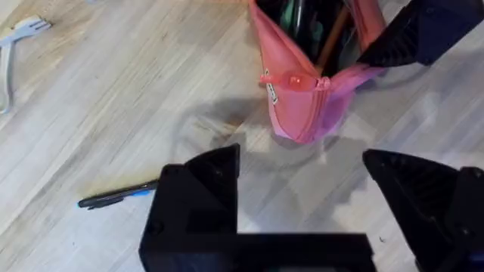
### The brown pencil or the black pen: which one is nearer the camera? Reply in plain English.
It's the brown pencil.

